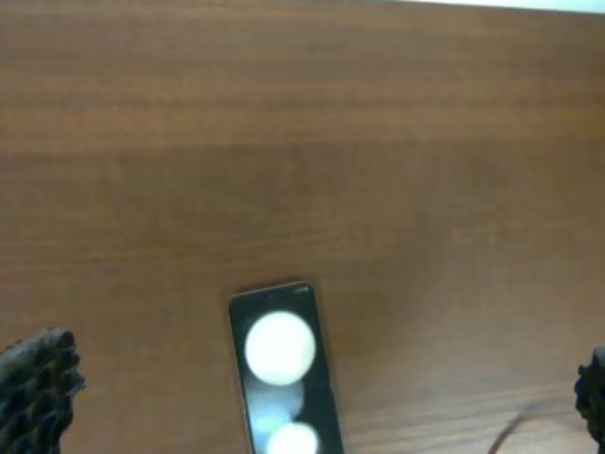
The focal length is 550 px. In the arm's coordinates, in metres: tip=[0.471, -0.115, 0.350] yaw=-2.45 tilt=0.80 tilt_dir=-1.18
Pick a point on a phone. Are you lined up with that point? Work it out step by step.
Phone: at (294, 427)
Spot straight below the gripper: (202, 348)
Error right in the picture ≈ 0.073 m
Error up in the picture ≈ -0.058 m
Picture right, in the arm's axes = (cos(yaw), sin(yaw)) = (cos(-2.45), sin(-2.45)) = (-0.770, -0.638)
Picture up, in the arm's axes = (-sin(yaw), cos(yaw)) = (0.638, -0.770)
Move = error right · picture right + error up · picture up = 0.073 · (-0.770, -0.638) + (-0.058) · (0.638, -0.770) = (-0.093, -0.002) m
Target = tip + move = (0.471, -0.115) + (-0.093, -0.002) = (0.378, -0.117) m
Length of the move = √((-0.093)² + (-0.002)²) = 0.093 m
Lined up (within 0.02 m)? 0.093 ≥ 0.02, so no
